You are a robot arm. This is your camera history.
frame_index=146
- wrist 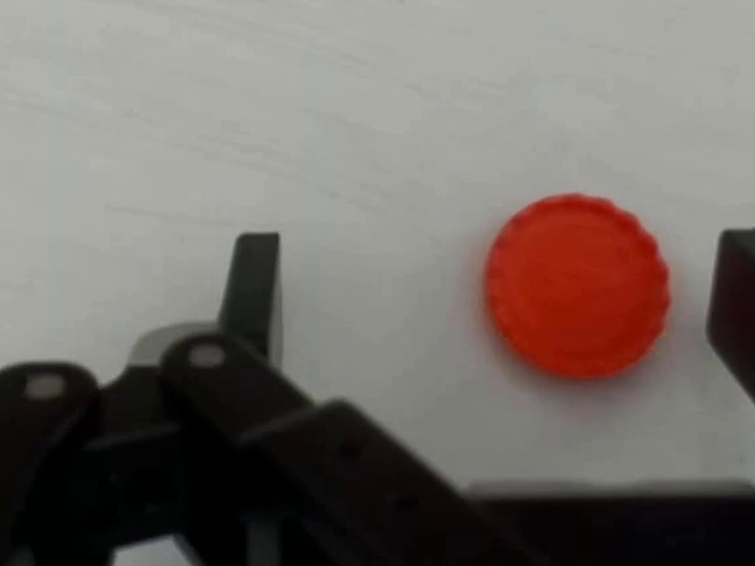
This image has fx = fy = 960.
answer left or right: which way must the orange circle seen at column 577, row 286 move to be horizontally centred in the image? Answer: left
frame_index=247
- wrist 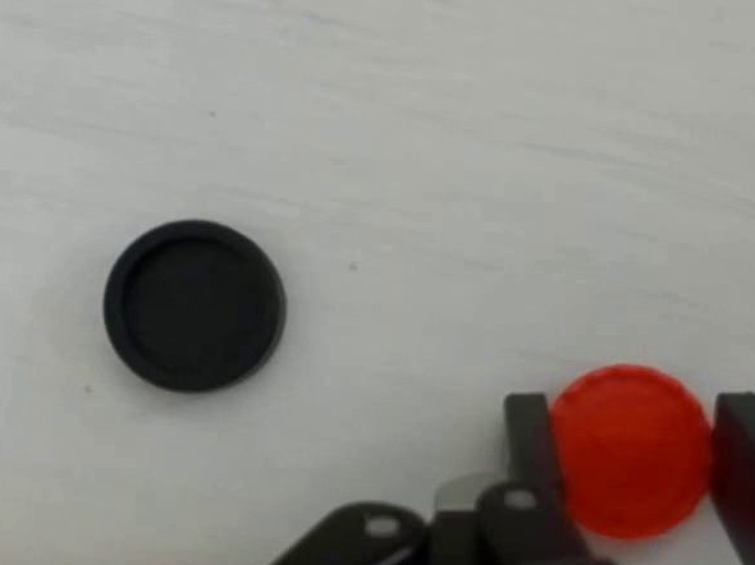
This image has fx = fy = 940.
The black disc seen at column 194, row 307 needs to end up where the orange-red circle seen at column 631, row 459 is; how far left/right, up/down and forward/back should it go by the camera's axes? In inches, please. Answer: 3.1 right, 1.1 down and 0.2 back
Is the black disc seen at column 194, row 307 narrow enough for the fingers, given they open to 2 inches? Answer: Yep.
